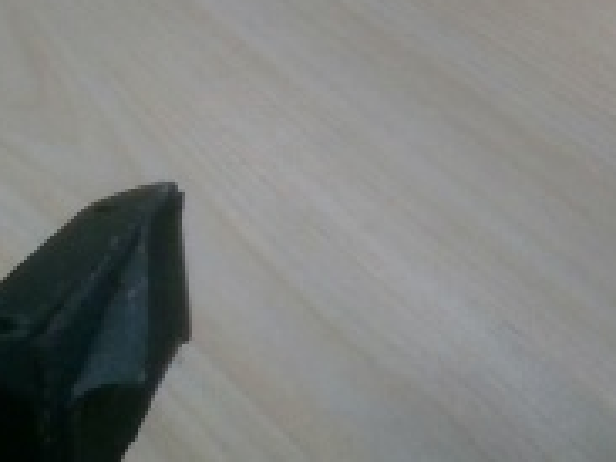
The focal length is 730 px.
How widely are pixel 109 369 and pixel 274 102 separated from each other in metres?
0.107

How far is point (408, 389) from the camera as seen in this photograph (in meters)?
0.139

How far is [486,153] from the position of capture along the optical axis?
162 millimetres

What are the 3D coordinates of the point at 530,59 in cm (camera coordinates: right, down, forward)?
(5.5, -4.2, 17.3)

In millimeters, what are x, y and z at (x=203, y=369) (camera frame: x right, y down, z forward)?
(-19, 26, 146)

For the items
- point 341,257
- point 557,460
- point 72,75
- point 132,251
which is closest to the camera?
point 132,251

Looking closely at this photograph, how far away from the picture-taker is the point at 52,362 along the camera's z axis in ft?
0.226

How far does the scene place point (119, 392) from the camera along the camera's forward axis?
8.1cm

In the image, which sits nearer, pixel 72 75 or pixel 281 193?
pixel 281 193

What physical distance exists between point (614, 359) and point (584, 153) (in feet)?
0.156

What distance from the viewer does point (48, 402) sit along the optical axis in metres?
0.069

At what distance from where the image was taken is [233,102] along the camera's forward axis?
176 mm

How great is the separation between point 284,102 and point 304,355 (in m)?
0.062

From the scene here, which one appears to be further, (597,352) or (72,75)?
(72,75)

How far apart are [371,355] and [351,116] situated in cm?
5.8

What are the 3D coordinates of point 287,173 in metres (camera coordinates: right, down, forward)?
(-0.004, -0.013, 0.165)

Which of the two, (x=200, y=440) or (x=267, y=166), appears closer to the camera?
(x=200, y=440)

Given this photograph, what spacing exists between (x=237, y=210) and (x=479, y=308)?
0.183 feet

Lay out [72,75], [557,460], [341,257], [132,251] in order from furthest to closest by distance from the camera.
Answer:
1. [72,75]
2. [341,257]
3. [557,460]
4. [132,251]

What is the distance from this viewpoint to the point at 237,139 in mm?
171

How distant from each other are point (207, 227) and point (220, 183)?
11mm

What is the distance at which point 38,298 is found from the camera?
0.073 m

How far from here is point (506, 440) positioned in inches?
5.20
